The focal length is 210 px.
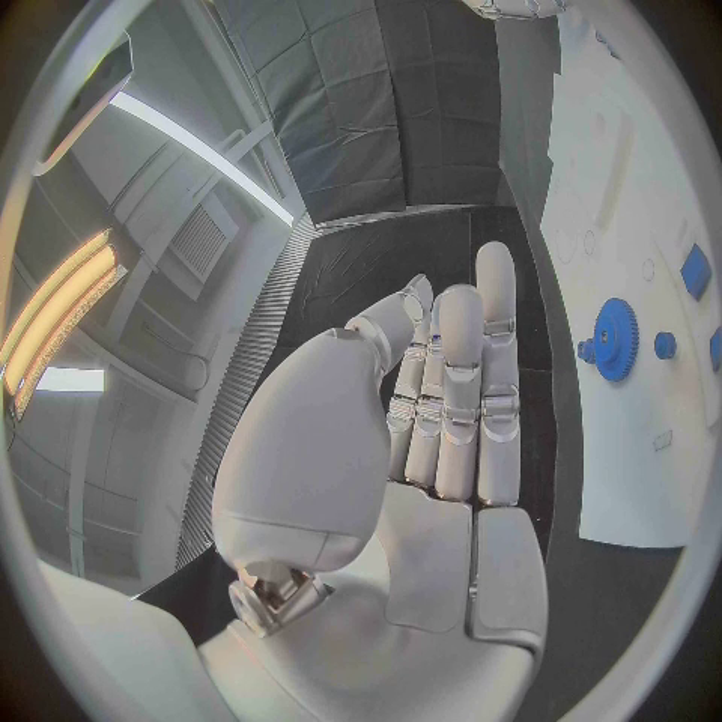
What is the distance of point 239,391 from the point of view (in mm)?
1260

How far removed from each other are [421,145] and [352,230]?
2.112 ft

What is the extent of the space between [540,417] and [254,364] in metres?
1.583

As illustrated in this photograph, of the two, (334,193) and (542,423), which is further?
(334,193)

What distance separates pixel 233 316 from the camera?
1690 mm

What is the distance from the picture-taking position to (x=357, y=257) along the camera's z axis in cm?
116.7

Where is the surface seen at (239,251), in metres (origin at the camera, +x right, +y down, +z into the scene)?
(-1.435, -1.023, 1.945)

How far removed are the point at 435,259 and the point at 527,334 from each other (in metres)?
0.533

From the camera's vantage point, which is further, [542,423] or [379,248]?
[379,248]

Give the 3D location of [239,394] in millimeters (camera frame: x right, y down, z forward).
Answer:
(-866, 176, 1247)

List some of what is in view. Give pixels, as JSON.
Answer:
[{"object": "gear", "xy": [614, 333]}]

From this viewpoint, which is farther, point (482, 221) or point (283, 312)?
point (283, 312)

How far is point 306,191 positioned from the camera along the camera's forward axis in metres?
1.190

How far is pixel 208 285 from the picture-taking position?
1780 mm

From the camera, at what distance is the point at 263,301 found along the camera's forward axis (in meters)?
1.479

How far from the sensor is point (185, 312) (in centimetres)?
159.3

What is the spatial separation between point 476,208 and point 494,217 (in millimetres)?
129

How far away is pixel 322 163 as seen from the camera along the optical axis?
1016mm
